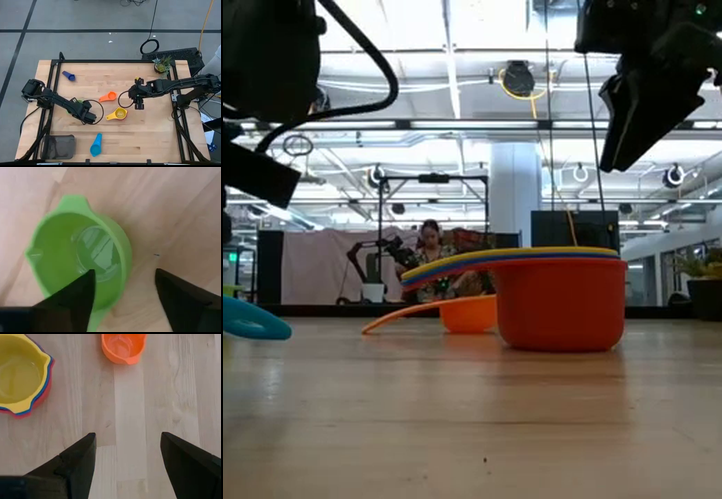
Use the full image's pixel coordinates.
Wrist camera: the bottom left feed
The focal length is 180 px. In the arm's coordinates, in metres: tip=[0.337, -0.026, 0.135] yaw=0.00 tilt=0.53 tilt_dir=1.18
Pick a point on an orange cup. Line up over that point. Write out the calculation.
Orange cup: at (122, 342)
Going straight down, the gripper lands at: (95, 435)
Error right in the image ≈ 0.038 m
Error up in the image ≈ 0.138 m
Image right, in the arm's axes = (cos(yaw), sin(yaw)) = (cos(0.00), sin(0.00)) = (1.000, 0.000)
Image up, in the arm's axes = (-sin(yaw), cos(yaw)) = (0.000, 1.000)
Move = error right * image right + error up * image up = 0.038 * (1.000, 0.000) + 0.138 * (0.000, 1.000) = (0.038, 0.138) m
Goal = tip + move = (0.337, -0.026) + (0.038, 0.138) = (0.375, 0.112) m
Length of the move = sqrt(0.038^2 + 0.138^2) = 0.143 m
Lined up before moving (within 0.02 m)? 0.143 >= 0.02, so no
